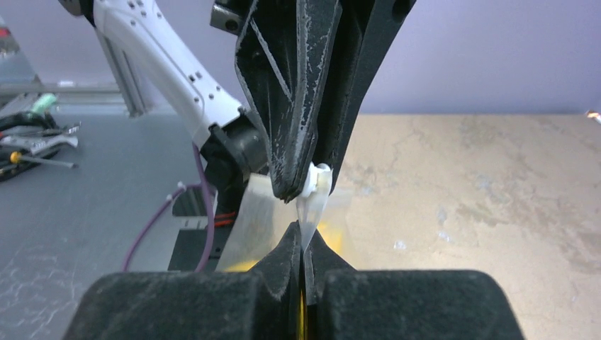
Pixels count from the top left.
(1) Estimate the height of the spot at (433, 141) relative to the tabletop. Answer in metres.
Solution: About 0.000 metres.
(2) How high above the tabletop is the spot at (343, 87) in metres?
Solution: About 0.308 metres.
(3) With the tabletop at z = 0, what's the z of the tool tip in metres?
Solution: About 0.243 metres.
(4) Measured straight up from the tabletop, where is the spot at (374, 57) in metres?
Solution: About 0.316 metres.
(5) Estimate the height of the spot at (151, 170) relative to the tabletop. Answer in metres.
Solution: About 0.000 metres.
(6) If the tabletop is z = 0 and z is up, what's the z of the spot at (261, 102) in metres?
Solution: About 0.291 metres.
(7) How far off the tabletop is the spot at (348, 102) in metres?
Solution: About 0.304 metres.
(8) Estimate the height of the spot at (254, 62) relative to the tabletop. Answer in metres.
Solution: About 0.301 metres.
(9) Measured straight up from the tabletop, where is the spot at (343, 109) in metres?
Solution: About 0.302 metres.
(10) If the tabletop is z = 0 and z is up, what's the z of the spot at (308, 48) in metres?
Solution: About 0.323 metres.
